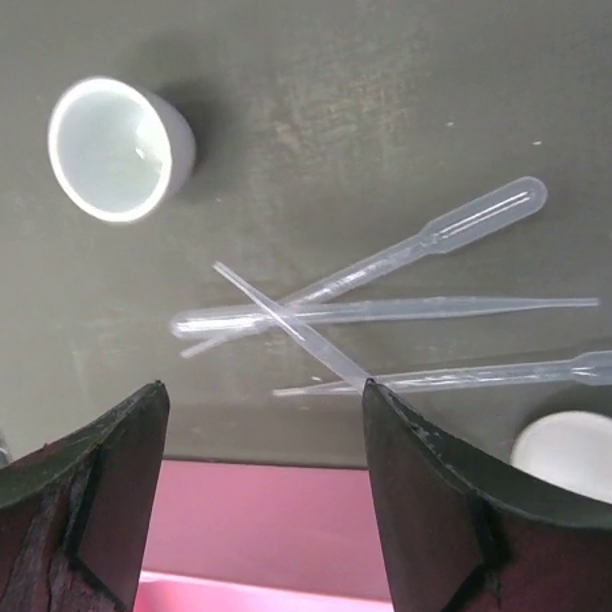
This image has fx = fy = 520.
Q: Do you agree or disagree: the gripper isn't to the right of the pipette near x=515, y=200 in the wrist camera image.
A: Agree.
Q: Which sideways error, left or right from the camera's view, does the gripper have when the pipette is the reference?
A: Left.
